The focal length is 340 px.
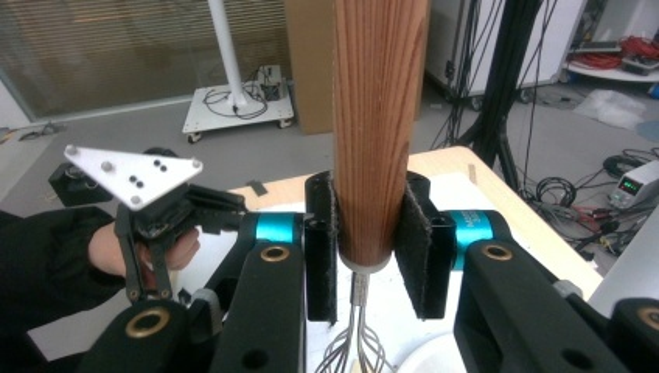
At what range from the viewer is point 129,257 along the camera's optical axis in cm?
27.0

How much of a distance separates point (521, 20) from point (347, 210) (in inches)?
54.03

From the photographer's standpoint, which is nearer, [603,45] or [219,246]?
[219,246]

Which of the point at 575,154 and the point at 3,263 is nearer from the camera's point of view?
the point at 3,263

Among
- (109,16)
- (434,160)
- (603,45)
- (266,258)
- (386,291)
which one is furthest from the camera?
(603,45)

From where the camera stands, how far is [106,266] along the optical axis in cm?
32.2

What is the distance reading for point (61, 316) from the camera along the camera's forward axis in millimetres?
363

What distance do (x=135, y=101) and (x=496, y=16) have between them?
2367 millimetres

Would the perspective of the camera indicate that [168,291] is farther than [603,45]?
No

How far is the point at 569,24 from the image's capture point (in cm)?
203.4

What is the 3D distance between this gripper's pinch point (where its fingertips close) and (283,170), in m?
1.66

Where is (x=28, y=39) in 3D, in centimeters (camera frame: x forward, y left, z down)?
(208.1, 186.5, -90.4)

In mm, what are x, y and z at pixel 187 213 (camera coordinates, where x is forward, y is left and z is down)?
(302, 128, 25)

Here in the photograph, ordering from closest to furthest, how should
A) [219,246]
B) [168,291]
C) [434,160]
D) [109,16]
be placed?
[168,291] < [219,246] < [434,160] < [109,16]

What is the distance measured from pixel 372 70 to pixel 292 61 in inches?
71.17

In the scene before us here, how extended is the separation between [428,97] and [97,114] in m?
2.37

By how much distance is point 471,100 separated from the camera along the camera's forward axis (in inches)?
82.09

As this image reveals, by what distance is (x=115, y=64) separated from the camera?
89.59 inches

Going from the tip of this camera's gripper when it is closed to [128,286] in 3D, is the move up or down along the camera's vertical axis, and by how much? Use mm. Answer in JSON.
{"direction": "down", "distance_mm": 72}

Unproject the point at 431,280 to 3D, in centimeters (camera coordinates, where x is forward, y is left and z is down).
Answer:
(8.0, -2.4, 2.2)

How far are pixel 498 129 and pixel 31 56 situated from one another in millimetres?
2764

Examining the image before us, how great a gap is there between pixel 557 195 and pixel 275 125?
154.6 cm

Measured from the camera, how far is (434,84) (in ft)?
7.74

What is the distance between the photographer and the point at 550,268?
46.1 cm

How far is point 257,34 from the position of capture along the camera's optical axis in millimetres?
2269

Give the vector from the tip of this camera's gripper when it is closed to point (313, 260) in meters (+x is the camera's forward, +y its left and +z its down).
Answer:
(-0.032, 0.013, 0.011)

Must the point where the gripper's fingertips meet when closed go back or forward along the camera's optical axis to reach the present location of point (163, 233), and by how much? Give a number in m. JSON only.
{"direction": "forward", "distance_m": 0.175}
